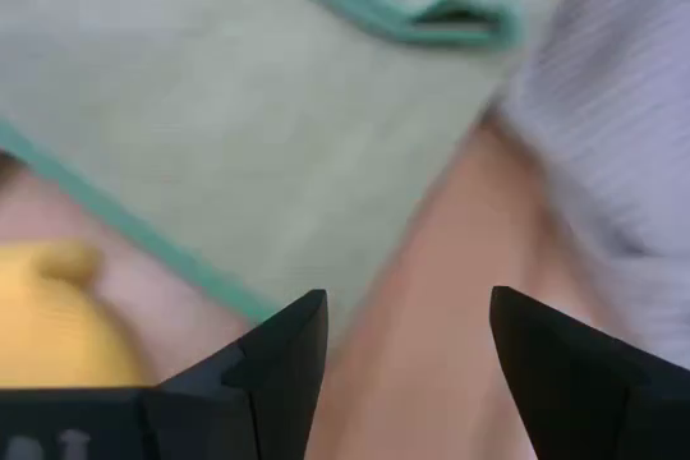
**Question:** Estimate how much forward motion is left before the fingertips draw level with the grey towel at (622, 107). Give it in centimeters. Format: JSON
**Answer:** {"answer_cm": 11.7}

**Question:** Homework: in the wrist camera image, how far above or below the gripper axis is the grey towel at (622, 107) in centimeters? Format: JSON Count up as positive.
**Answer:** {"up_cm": 4.5}

